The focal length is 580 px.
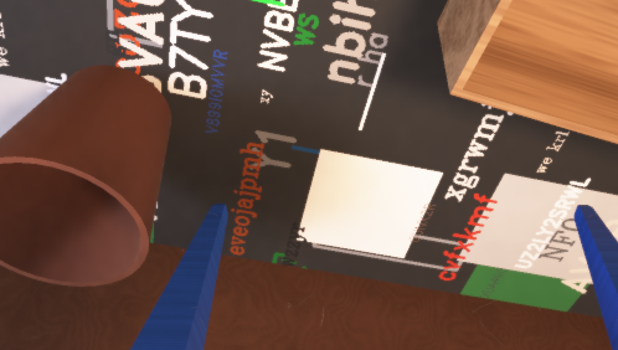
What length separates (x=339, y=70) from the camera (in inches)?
11.12

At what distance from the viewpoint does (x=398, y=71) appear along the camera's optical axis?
0.28 m

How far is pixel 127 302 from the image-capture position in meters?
0.47

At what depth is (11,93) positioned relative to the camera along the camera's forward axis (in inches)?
12.22

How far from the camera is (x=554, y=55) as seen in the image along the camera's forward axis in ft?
0.86

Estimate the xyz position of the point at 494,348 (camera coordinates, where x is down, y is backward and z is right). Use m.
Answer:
(0.146, -0.493, 0.157)

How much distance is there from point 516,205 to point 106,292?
1.035ft

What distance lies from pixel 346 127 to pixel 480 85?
97 mm

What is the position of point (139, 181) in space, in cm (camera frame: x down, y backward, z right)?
(0.2, -25.2, -7.1)

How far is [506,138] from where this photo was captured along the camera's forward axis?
11.92 inches

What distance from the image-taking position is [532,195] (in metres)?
0.33

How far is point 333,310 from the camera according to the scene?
492mm

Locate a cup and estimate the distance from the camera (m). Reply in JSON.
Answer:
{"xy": [62, 207], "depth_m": 0.298}
